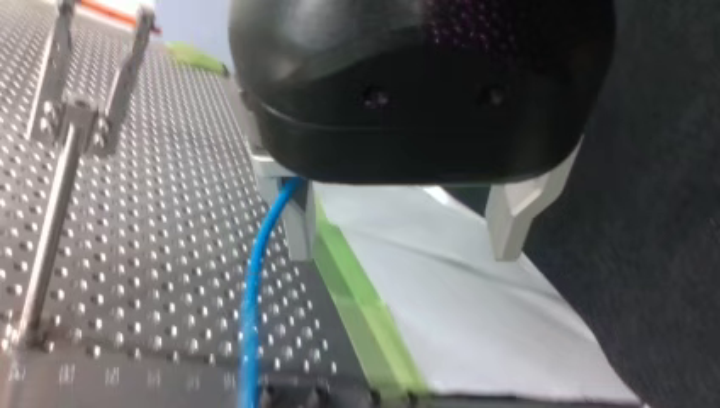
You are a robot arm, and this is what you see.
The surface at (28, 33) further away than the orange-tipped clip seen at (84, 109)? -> Yes
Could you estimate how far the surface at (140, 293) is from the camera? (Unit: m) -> 0.314 m
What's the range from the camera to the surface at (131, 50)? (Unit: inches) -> 8.0 in
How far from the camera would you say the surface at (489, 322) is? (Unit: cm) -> 50.6 cm
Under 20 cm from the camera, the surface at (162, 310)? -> No
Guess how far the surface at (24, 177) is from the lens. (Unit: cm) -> 35.9 cm
